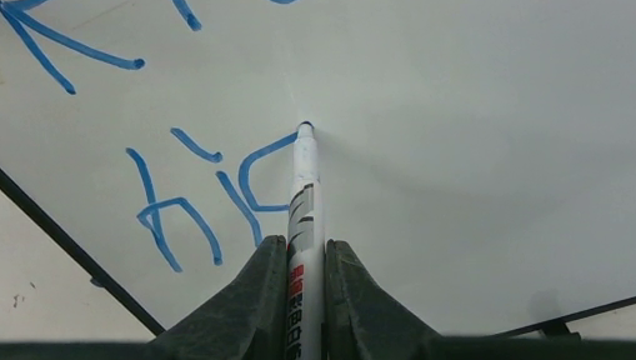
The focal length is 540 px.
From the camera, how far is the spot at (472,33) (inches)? 6.4
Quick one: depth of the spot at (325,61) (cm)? 16.2
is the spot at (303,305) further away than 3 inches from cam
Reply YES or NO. YES
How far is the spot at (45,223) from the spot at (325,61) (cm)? 11.5
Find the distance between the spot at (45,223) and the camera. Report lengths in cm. 19.1
